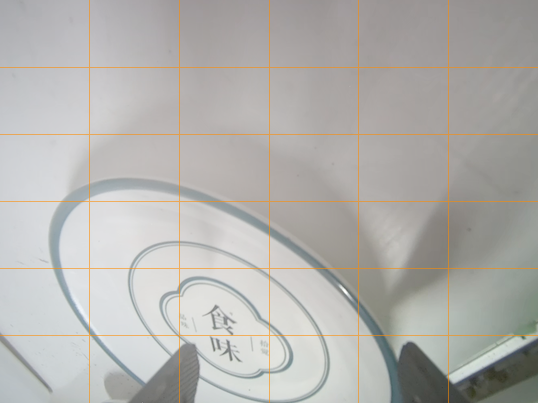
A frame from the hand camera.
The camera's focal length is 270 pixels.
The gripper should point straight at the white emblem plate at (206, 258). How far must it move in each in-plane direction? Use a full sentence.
To line the gripper up with the white emblem plate at (206, 258), it should move 0.039 m left and 0.013 m up.

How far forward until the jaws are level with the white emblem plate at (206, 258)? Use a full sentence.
Counting only the direction the gripper points, the white emblem plate at (206, 258) is ahead of the jaw tips by 0.036 m.

